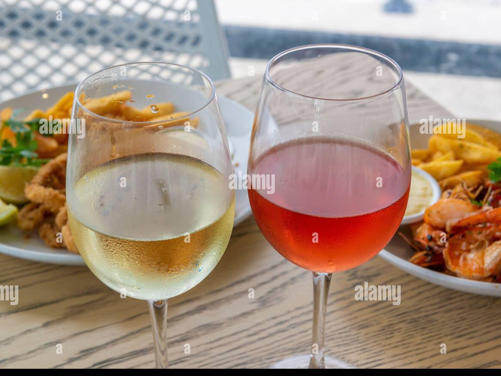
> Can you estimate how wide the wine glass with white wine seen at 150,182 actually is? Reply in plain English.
The real width of the wine glass with white wine seen at 150,182 is roughly 3.4 inches.
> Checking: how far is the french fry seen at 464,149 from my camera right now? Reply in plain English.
The french fry seen at 464,149 appears at a camera distance of 27.9 inches.
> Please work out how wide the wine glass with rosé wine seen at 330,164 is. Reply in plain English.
From the image, the width of the wine glass with rosé wine seen at 330,164 is estimated at 3.5 inches.
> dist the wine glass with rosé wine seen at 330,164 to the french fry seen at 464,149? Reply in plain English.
The actual distance between the wine glass with rosé wine seen at 330,164 and the french fry seen at 464,149 is close to 9.9 inches.
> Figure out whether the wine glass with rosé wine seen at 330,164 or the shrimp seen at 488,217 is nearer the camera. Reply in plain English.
In the depth comparison of the shrimp seen at 488,217 and the wine glass with rosé wine seen at 330,164, the closer one is the wine glass with rosé wine.
